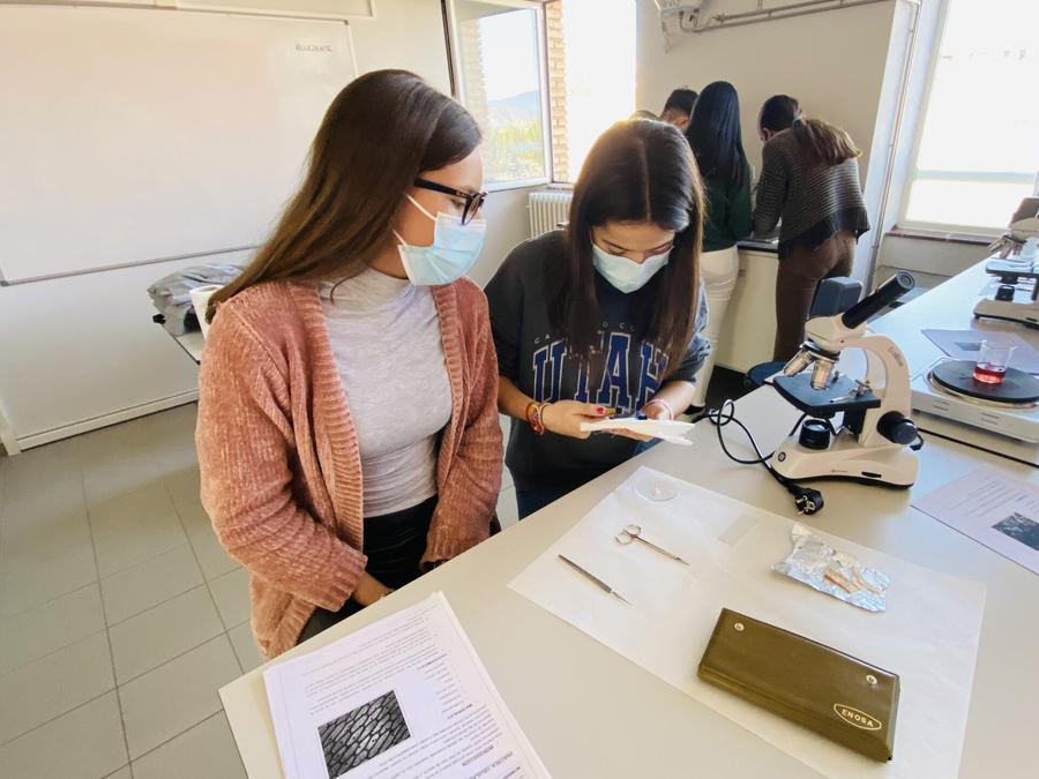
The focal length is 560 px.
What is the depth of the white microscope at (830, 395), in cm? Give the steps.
Opposite edges: (900, 271), (900, 489)
Physical size ≈ 38.2 cm
Size in pixels = 489 - 271 = 218 px
Depth = focal length * physical size / size in pixels = 560 * 38.2 / 218 = 98.1 cm
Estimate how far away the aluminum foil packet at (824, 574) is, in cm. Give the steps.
Opposite edges: (779, 560), (885, 609)
Physical size ≈ 16.2 cm
Size in pixels = sqrt((885 - 779)^2 + (609 - 560)^2) = 117 px
Depth = focal length * physical size / size in pixels = 560 * 16.2 / 117 = 77.5 cm
